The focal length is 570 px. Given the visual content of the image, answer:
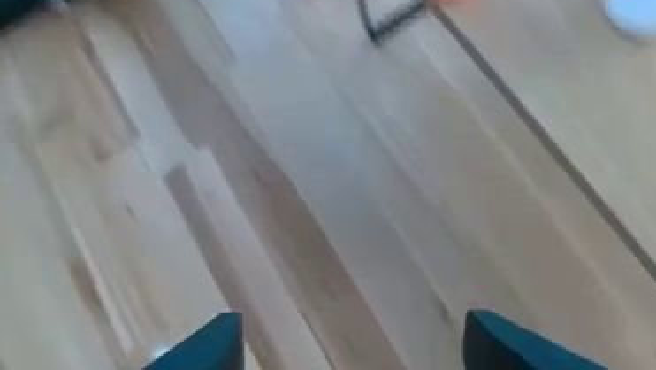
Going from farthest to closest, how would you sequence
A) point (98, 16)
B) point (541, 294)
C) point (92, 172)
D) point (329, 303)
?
point (98, 16) → point (92, 172) → point (329, 303) → point (541, 294)

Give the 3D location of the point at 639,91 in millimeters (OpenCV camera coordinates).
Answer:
(132, -39, 250)

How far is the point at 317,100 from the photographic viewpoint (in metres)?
0.45

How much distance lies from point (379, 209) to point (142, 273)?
187mm

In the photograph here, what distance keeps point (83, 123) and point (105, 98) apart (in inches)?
1.09

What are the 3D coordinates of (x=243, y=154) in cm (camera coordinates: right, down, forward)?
(-6.6, -2.3, 44.6)

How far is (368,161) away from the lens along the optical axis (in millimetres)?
423

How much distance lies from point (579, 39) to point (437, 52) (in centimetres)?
18.3

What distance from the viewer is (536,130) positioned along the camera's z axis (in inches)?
10.29

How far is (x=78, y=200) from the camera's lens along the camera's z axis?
1.520 ft

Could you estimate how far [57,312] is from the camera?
435mm

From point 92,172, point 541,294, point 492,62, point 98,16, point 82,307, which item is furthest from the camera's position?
point 98,16

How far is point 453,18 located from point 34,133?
38.2cm

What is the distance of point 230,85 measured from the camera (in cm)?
46.8

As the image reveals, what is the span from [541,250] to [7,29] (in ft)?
1.66

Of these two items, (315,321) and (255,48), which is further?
(255,48)

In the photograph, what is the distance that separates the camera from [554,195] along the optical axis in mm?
389

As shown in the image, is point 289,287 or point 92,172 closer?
point 289,287

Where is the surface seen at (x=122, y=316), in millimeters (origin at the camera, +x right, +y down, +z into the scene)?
(-156, 100, 423)

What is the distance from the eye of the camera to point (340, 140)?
43.3 centimetres

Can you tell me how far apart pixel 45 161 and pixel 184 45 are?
15.5 cm

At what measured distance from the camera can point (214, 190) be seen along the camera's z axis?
17.37 inches

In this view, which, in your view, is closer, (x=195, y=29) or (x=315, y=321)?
(x=315, y=321)
